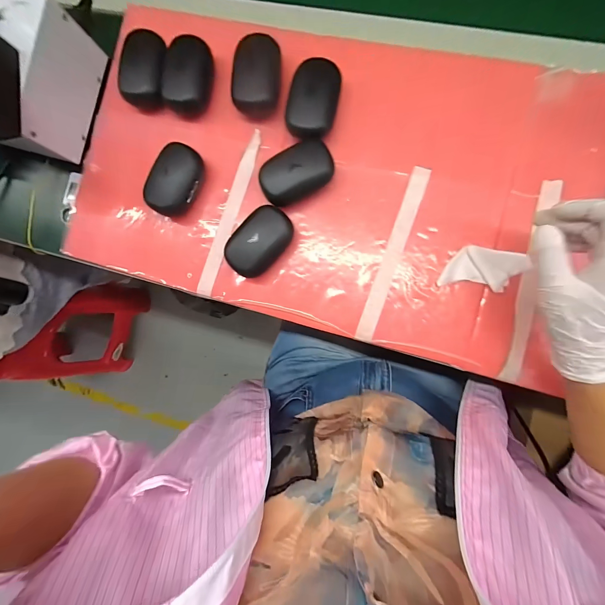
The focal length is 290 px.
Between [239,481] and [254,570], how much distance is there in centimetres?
6.2

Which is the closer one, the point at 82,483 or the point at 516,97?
the point at 82,483

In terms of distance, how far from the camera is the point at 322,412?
12.50 inches

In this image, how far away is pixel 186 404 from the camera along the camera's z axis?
45.98 inches

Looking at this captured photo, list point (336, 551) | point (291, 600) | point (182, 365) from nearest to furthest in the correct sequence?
1. point (291, 600)
2. point (336, 551)
3. point (182, 365)

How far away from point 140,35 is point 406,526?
1.843 feet

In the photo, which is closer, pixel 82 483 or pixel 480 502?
pixel 480 502

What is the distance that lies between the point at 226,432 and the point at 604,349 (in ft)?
1.182

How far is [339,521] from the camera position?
0.189 m

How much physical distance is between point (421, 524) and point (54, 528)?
29.5 centimetres

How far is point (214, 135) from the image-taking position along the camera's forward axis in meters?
0.356

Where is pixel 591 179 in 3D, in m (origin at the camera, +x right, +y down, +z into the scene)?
(0.301, -0.128, 0.298)

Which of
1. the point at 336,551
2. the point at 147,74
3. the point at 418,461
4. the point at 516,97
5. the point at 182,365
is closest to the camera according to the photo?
the point at 336,551

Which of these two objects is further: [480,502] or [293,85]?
[293,85]

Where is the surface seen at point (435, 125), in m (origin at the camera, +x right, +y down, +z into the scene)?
(0.150, -0.200, 0.323)

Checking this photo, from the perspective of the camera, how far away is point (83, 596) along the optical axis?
0.164m

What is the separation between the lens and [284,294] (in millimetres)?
355

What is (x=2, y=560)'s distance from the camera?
20.7cm

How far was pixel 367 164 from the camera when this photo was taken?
336 mm

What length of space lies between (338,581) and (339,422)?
134mm

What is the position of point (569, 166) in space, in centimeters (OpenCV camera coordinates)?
(28.2, -14.4, 30.2)

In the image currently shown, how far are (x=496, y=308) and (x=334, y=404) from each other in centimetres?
20.7

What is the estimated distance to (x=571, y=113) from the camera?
0.298 m
